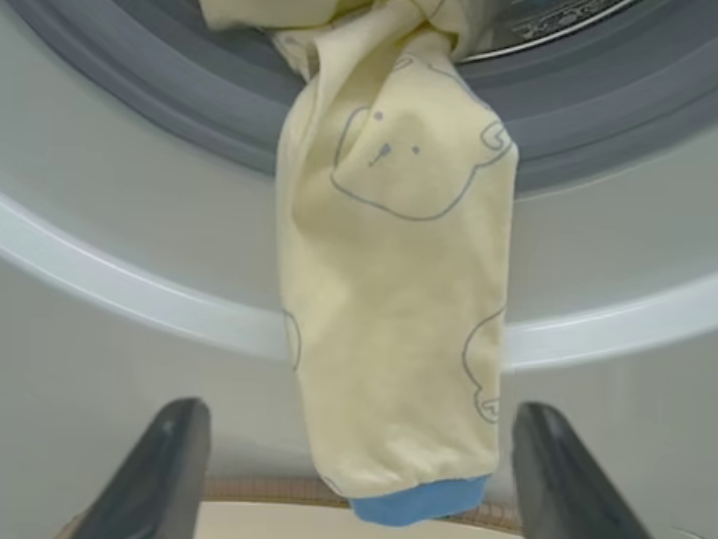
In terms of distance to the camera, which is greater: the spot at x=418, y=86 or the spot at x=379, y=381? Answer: The spot at x=379, y=381.
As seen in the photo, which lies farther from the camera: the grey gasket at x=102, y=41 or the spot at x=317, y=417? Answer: The spot at x=317, y=417.
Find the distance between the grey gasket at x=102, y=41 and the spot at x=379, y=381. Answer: 16.2 cm.
